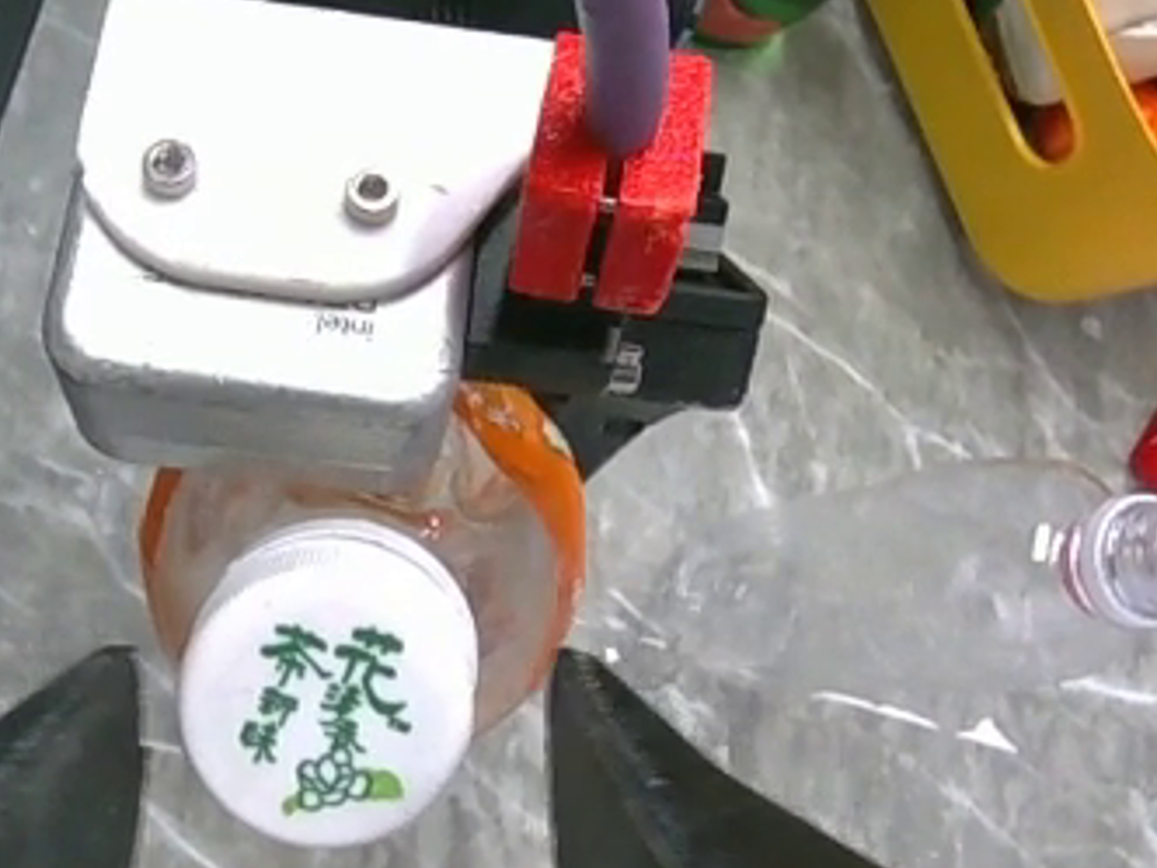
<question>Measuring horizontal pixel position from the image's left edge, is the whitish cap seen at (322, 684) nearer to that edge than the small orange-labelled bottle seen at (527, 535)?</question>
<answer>yes</answer>
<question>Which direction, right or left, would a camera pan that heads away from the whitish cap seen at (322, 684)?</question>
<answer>right</answer>
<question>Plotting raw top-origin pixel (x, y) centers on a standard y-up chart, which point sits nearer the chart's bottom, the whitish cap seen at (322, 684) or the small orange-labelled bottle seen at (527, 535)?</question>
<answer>the small orange-labelled bottle</answer>
